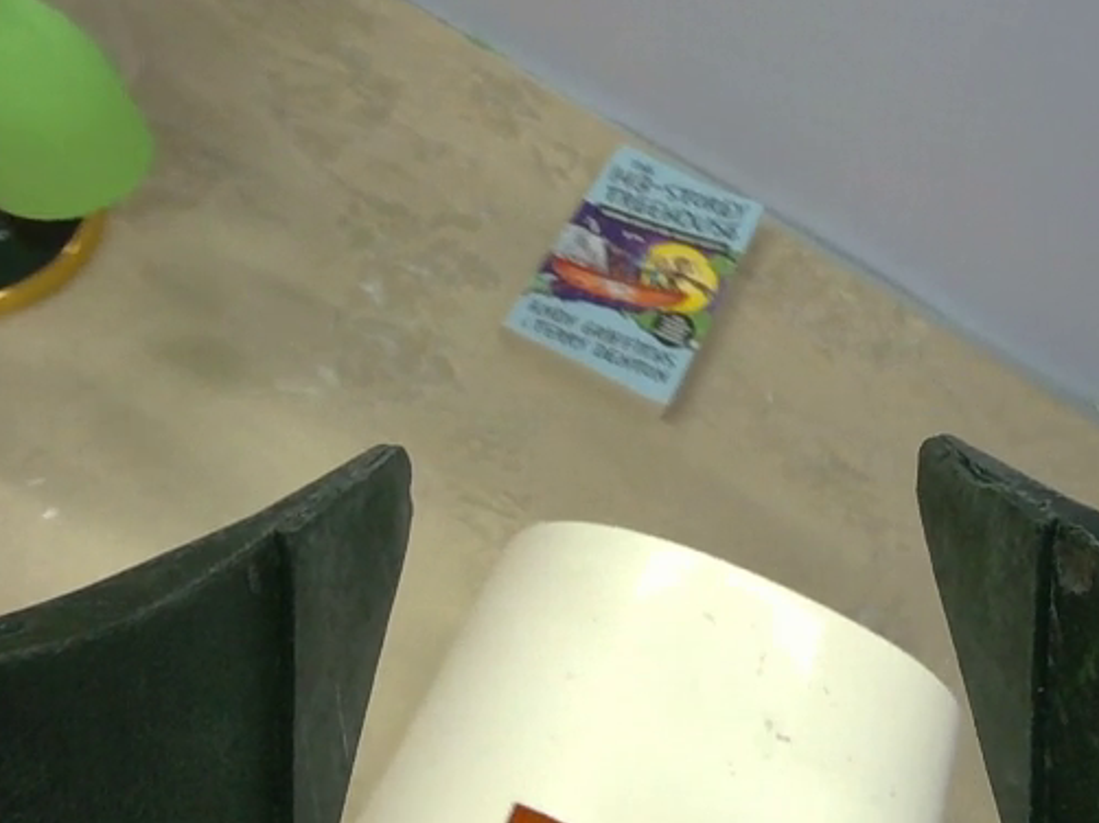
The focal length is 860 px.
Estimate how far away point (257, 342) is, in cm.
57.5
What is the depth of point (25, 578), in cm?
48.2
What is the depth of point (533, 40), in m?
0.73
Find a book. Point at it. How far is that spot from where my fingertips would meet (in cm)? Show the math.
Where the fingertips would meet: at (658, 444), depth ≈ 15.0 cm
Book: at (622, 298), depth ≈ 63.5 cm
Forward = object depth − fingertip depth = 63.5 − 15.0 = 48.5 cm
Right of the fingertips ≈ -3.0 cm
Down from the fingertips ≈ -5.6 cm
Total distance = √(forward² + right² + down²) = √(48.5² + (-3.0)² + (-5.6)²) = 48.9 cm
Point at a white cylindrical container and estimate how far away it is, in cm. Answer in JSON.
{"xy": [642, 703], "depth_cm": 29.8}
